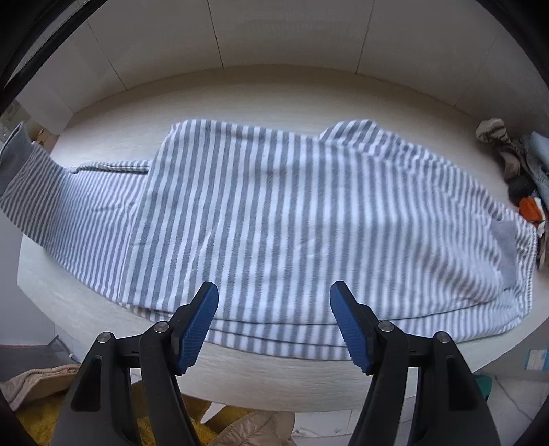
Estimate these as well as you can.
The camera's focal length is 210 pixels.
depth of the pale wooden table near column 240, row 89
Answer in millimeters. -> 291 mm
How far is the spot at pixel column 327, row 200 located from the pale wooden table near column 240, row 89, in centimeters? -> 24.0 cm
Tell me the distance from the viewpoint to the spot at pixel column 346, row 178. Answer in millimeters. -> 223 mm
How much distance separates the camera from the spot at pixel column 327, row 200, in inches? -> 8.6 in
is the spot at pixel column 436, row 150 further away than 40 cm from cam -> nope
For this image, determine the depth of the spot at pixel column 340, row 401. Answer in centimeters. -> 16.2 cm
